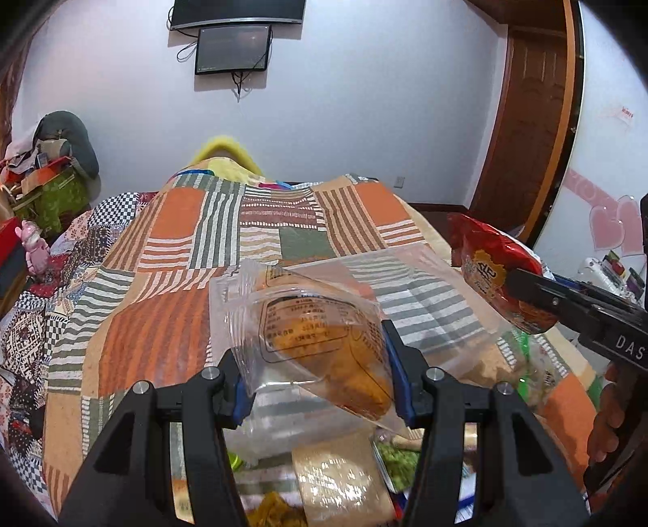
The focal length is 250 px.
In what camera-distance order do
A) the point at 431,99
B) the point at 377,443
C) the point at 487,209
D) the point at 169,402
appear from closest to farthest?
the point at 169,402 → the point at 377,443 → the point at 431,99 → the point at 487,209

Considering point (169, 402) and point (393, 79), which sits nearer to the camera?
point (169, 402)

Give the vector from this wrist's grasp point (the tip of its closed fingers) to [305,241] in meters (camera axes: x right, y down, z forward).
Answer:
(-0.041, -0.079, 0.393)

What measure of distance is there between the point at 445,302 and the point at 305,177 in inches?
56.11

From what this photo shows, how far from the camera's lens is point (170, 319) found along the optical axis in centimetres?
26.5

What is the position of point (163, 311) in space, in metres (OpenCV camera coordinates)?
(-0.214, 0.066, 0.276)

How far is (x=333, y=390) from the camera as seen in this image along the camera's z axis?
82mm

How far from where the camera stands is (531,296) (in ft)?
0.353

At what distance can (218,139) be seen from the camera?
47.84 inches

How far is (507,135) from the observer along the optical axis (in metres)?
1.454

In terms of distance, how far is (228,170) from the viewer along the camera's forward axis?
703 millimetres

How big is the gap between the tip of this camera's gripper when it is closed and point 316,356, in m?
0.049

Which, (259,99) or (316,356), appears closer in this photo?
(316,356)

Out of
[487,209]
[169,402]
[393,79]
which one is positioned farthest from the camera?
[487,209]

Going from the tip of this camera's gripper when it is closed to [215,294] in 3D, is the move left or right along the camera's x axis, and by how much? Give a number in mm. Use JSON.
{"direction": "left", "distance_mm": 100}

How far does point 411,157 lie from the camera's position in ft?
5.512

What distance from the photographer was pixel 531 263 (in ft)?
0.365

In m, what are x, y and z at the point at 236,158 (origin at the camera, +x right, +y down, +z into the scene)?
(-0.522, -0.613, 1.321)

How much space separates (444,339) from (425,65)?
71.91 inches

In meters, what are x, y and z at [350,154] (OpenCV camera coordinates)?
(0.173, -0.718, 1.550)

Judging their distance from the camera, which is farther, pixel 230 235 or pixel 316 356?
pixel 230 235

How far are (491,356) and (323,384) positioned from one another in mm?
264

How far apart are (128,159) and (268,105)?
0.917 metres

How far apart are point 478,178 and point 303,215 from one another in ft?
6.849

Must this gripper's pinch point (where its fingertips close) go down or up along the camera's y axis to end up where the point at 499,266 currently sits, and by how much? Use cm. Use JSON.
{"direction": "up", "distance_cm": 3.2}

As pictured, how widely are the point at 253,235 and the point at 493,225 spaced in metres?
2.076

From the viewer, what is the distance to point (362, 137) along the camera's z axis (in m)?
1.489
